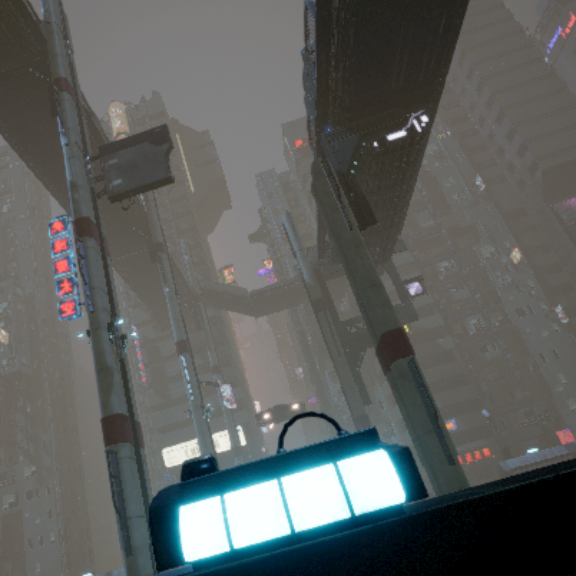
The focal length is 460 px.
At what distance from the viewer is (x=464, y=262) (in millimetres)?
63320

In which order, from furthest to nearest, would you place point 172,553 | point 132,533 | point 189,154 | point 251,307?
1. point 189,154
2. point 251,307
3. point 132,533
4. point 172,553

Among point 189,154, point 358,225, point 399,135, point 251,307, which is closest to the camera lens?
point 358,225

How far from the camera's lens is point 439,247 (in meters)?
67.3

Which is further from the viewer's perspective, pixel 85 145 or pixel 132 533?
pixel 85 145

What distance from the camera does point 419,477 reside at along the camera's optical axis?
214 centimetres

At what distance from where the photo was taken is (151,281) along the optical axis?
49.1 m

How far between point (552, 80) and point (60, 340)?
80.2 m

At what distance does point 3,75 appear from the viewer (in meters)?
25.6

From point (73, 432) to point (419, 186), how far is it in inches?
2408

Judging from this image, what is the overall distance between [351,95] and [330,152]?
231cm

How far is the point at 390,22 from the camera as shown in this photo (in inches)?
714

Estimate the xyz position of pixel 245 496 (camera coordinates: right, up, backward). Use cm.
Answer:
(-21, -101, -212)

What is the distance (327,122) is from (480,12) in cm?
6869

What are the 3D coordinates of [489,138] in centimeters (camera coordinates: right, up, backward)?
(2829, 2086, -7244)

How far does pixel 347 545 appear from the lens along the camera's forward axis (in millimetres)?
2013

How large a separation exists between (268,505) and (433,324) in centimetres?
5706

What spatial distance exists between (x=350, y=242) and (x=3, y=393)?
5874 centimetres

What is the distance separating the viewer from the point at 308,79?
76.0ft

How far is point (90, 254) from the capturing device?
1872 centimetres

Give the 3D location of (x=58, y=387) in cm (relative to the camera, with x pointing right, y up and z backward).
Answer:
(-3582, -1547, -6654)

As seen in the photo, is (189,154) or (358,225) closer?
(358,225)
